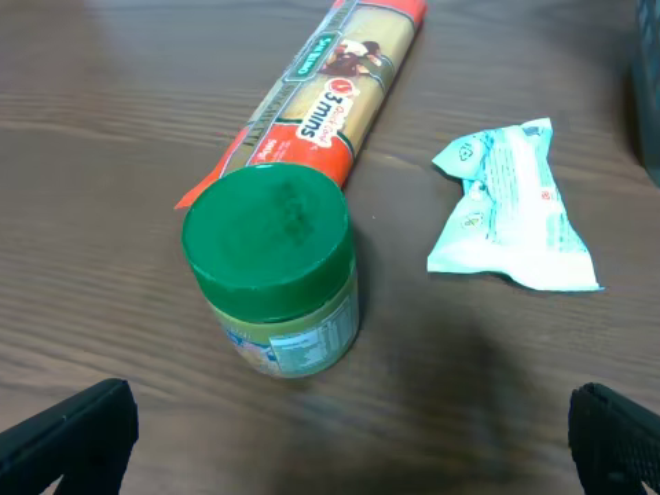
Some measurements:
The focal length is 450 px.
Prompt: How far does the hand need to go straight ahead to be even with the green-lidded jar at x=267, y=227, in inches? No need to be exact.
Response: Looks like 3 inches.

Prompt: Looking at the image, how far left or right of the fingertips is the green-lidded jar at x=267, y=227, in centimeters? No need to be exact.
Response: It's 3 centimeters to the left.

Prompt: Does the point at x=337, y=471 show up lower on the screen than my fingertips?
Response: Yes.

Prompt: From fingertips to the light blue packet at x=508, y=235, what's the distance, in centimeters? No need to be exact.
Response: Looks like 16 centimeters.

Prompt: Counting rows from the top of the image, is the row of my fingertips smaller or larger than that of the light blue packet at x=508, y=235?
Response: The row number is larger for the fingertips.

